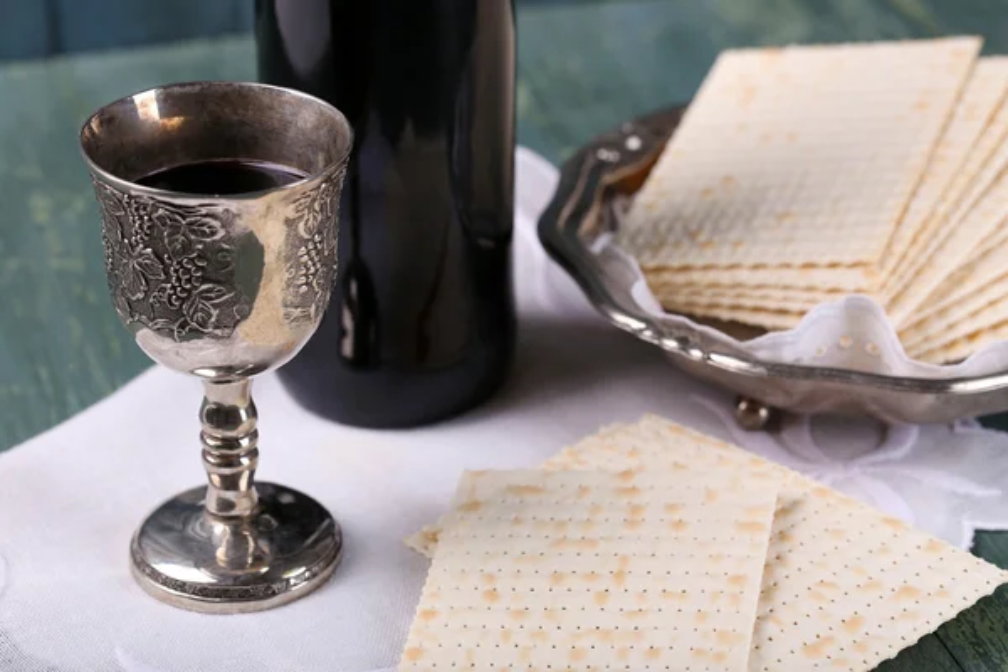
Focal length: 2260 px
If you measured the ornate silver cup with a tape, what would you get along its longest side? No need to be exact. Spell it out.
thirteen centimetres

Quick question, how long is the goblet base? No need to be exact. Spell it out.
six centimetres

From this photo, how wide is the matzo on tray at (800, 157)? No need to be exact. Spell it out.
eight centimetres

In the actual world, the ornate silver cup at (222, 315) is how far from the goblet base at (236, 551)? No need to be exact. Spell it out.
eight centimetres

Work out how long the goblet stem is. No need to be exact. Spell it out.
four centimetres

